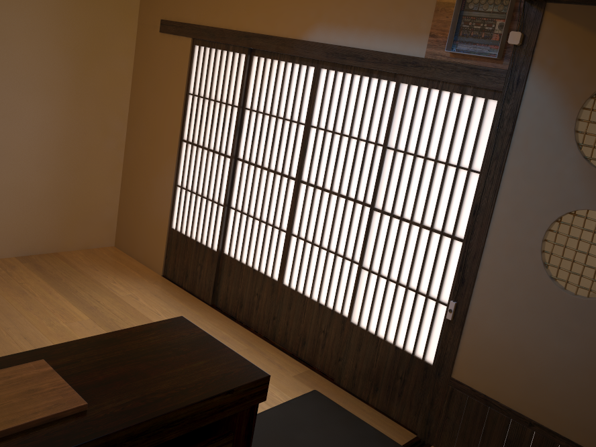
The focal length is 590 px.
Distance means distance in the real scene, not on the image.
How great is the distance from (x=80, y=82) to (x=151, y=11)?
84 cm

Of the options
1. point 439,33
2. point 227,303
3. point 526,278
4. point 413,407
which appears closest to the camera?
point 526,278

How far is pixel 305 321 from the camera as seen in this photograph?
161 inches

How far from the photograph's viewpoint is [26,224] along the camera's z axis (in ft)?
16.5

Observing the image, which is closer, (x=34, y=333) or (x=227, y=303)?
(x=34, y=333)

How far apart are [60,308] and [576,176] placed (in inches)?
136

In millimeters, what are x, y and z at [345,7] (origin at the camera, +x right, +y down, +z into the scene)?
(290, -1322, 3610)

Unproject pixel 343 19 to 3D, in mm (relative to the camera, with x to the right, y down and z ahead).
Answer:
(283, -1256, 3624)

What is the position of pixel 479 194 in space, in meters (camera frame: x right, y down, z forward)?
(0.95, -0.15, 3.09)

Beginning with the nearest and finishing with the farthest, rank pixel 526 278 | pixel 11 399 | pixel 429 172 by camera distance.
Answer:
pixel 11 399 < pixel 526 278 < pixel 429 172

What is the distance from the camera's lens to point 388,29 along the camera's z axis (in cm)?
341

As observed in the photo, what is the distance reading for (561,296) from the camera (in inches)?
112

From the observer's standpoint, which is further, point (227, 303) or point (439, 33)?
point (227, 303)

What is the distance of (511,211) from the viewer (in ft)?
9.79

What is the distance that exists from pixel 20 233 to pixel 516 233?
156 inches

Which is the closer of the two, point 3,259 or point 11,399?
point 11,399

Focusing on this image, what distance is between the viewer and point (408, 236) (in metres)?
3.44

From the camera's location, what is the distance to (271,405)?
139 inches

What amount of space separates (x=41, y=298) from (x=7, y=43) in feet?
6.27

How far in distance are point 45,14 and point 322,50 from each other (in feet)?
7.62

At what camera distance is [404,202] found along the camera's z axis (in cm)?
344

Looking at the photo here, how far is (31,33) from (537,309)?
408cm

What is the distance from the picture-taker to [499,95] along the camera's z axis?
9.83ft
